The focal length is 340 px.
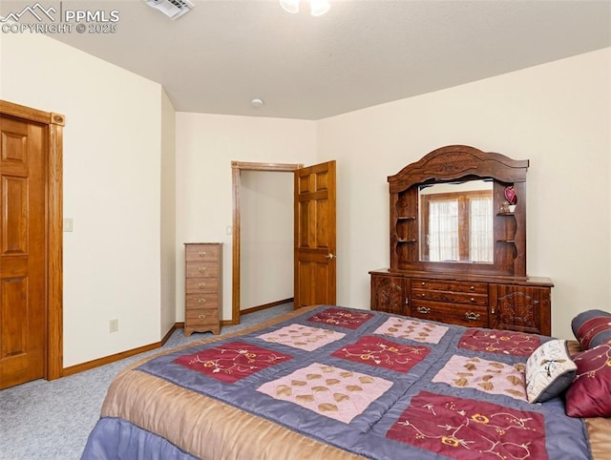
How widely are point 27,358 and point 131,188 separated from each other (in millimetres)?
1597

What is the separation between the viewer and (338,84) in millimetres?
3482

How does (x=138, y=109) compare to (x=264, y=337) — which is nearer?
(x=264, y=337)

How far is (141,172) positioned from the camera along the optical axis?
11.0 feet

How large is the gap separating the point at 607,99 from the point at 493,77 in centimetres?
93

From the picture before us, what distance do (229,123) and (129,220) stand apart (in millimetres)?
1824

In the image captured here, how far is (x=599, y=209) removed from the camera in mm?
2869

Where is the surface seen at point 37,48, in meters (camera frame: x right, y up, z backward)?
(-2.04, 1.39, -2.61)

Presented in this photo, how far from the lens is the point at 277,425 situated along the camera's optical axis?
3.26 ft

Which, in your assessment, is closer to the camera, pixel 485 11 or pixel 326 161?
pixel 485 11

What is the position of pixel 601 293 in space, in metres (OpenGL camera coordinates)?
(2.48, -0.53, -2.87)

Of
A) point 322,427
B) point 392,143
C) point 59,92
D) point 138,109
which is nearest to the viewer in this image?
point 322,427

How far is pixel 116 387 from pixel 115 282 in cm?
205

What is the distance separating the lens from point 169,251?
3.90 metres

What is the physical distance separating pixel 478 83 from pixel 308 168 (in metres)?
2.01

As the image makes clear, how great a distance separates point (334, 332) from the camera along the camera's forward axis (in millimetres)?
1877

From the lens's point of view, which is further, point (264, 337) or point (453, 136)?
point (453, 136)

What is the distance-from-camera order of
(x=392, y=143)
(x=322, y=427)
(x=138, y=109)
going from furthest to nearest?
1. (x=392, y=143)
2. (x=138, y=109)
3. (x=322, y=427)

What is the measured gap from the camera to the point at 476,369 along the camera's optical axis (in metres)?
1.35

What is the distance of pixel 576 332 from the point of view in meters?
1.66

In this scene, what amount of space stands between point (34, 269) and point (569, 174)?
14.8 ft

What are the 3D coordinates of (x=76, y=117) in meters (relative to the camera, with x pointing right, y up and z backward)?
(-1.92, 0.94, -2.88)

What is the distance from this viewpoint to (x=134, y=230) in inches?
129
